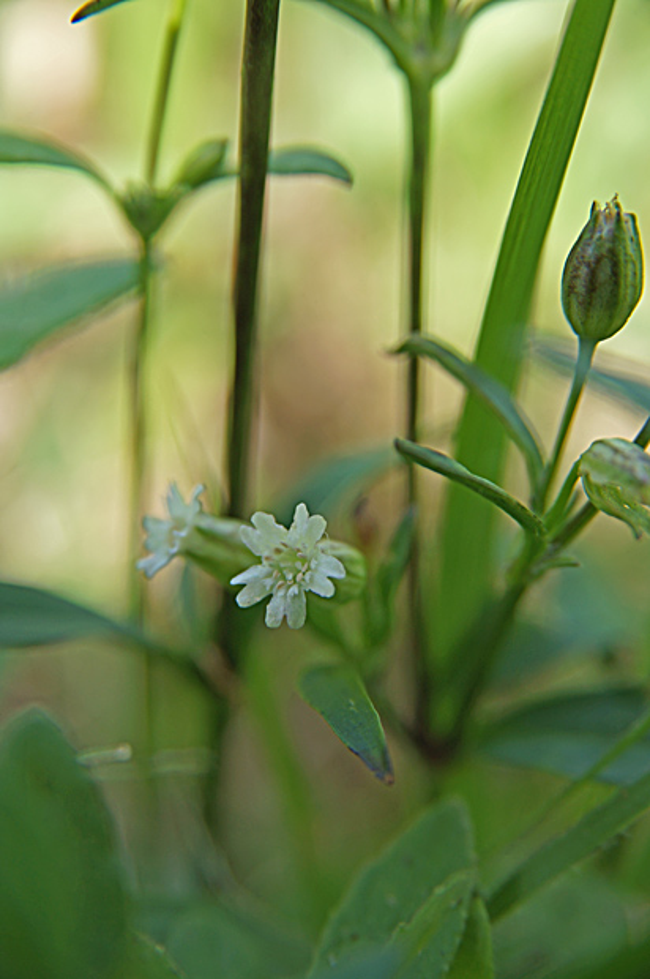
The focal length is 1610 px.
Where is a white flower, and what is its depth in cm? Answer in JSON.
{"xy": [287, 566], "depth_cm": 11.7}
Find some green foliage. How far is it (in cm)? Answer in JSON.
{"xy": [349, 714], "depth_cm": 10.6}
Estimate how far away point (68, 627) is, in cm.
12.9
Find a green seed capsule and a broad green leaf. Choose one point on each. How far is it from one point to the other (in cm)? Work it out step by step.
Green seed capsule: at (603, 273), depth ≈ 10.9 cm
Broad green leaf: at (396, 885), depth ≈ 11.6 cm
Difference in the image plane ≈ 4.5 cm
Depth difference = 11.6 - 10.9 = 0.7 cm
Total distance = sqrt(difference in the image plane^2 + depth difference^2) = sqrt(4.5^2 + 0.7^2) = 4.6 cm
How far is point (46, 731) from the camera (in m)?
0.110
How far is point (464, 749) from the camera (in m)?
0.142
